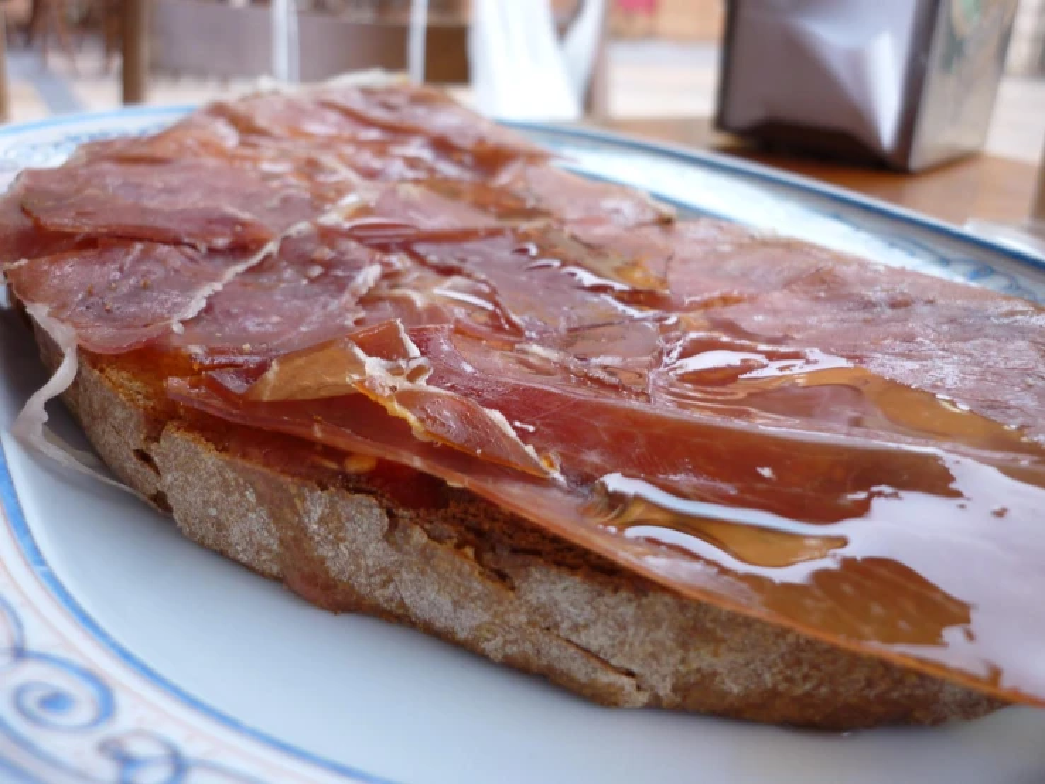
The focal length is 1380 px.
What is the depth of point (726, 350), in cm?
21.1
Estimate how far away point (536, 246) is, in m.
0.249
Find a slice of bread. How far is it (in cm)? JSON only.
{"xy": [475, 571], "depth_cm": 19.1}
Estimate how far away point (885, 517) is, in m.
0.175
